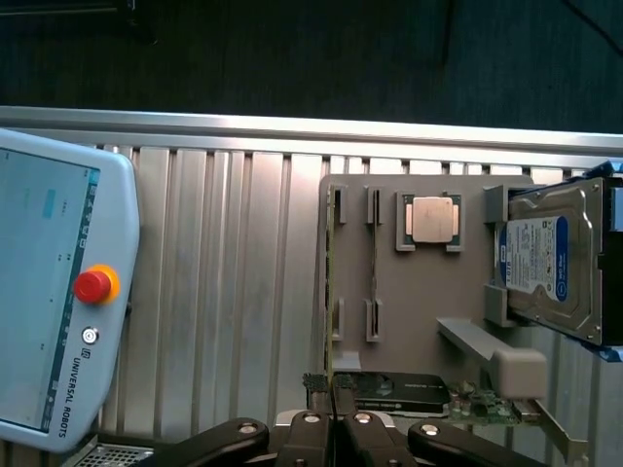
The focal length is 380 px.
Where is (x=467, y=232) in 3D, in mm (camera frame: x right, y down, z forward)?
(153, -6, 373)

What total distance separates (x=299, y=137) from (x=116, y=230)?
199 mm

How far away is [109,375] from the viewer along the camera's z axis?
361 millimetres

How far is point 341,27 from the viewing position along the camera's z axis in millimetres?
1241

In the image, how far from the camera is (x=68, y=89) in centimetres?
126.1

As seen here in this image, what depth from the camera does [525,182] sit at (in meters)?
0.371

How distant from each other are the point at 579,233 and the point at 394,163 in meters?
0.182

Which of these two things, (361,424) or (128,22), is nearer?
(361,424)

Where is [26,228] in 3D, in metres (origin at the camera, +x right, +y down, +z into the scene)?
(-0.276, -0.010, 0.368)

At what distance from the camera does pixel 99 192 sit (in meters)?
0.357

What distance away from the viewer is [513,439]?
37.8 centimetres

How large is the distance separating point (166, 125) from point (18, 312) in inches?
9.31

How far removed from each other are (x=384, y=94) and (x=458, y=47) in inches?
11.31

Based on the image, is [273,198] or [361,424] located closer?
[361,424]

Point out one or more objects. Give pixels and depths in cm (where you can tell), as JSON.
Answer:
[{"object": "blue-labelled hard drive", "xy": [550, 258], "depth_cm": 27.3}, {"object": "ram", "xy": [327, 281]}, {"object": "silver processor", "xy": [433, 218], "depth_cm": 36.1}, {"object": "red stop button", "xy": [94, 285], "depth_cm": 33.7}, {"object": "teach pendant", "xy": [49, 293], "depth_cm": 36.7}]

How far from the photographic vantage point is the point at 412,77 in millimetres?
1231

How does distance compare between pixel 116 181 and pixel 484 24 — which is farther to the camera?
pixel 484 24

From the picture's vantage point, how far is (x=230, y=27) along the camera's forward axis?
125.2 cm
